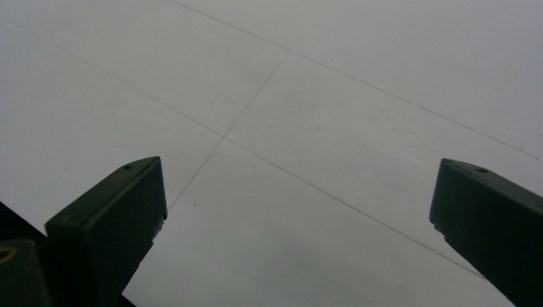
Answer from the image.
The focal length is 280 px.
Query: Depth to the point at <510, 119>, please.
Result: 197 millimetres
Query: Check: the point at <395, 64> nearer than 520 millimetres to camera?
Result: yes
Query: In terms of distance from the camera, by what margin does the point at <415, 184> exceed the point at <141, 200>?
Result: 102 millimetres
